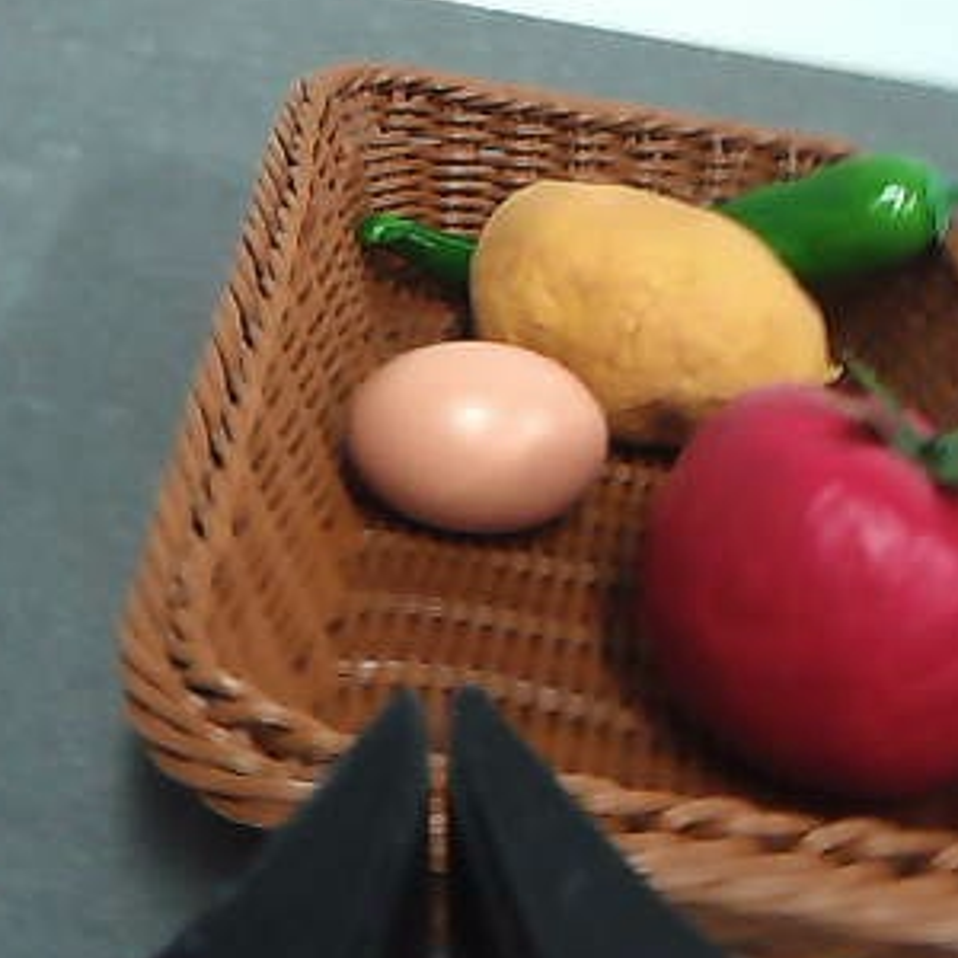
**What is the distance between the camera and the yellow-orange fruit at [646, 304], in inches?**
Roughly 13.6 in.

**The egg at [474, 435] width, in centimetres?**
Roughly 6.0 cm.

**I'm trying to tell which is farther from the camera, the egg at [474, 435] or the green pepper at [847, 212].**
The green pepper.

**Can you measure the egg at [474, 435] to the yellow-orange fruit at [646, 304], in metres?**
Roughly 0.061 m.

